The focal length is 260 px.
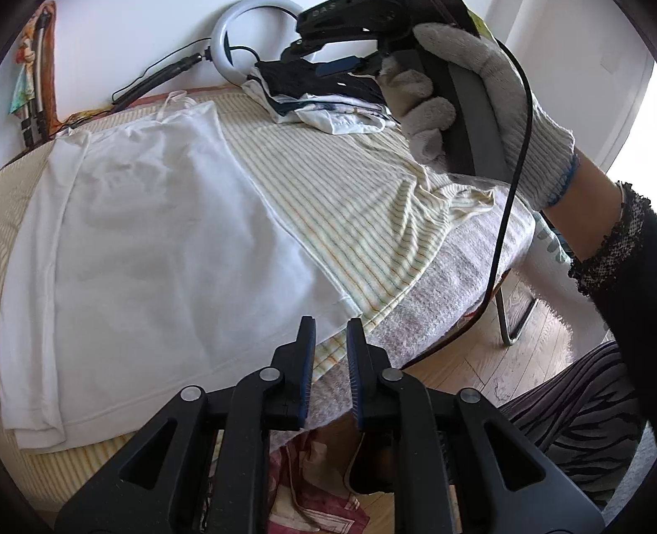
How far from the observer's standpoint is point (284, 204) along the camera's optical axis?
0.225 meters

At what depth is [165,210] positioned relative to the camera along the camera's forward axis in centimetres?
18.0

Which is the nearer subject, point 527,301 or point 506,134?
point 506,134

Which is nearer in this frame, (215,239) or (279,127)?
(215,239)

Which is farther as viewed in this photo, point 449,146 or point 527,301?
point 527,301

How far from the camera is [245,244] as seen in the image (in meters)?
0.176

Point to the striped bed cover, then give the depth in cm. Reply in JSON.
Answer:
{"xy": [354, 214], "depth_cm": 23.9}

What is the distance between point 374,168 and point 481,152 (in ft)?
0.650

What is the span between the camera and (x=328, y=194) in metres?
0.248

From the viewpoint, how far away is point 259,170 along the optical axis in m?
0.249

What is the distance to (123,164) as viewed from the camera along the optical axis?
20.3 centimetres

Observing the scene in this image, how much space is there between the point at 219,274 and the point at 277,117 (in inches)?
11.13

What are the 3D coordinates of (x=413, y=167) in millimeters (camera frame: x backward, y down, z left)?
(-328, -139, -120)

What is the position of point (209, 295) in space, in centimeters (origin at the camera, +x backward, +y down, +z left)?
(-14.9, 1.8, 7.5)

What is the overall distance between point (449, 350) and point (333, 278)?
605 mm

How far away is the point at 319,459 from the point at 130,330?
0.407m

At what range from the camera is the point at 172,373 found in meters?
0.116

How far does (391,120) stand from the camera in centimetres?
41.8
